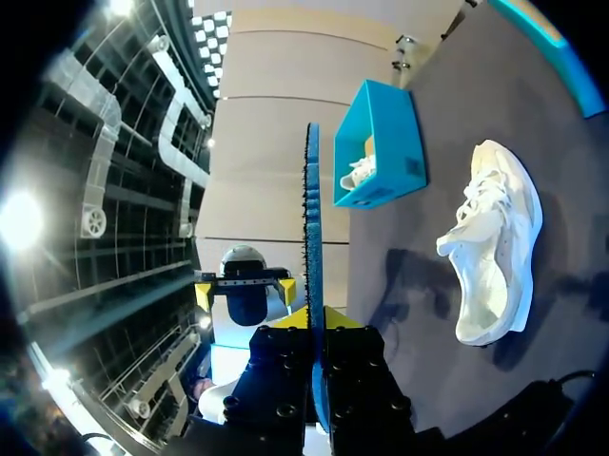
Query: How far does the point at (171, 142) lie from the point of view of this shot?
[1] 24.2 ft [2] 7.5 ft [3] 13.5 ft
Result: 3
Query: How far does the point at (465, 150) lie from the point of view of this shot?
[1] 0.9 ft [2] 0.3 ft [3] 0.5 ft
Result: 1
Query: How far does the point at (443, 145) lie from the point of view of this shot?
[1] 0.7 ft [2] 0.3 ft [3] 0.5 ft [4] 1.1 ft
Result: 4
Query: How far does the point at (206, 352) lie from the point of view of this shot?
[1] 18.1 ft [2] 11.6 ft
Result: 1
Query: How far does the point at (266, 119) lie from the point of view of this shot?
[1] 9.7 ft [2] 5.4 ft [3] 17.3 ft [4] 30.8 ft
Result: 2
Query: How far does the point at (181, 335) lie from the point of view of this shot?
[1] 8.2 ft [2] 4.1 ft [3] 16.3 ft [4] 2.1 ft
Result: 3
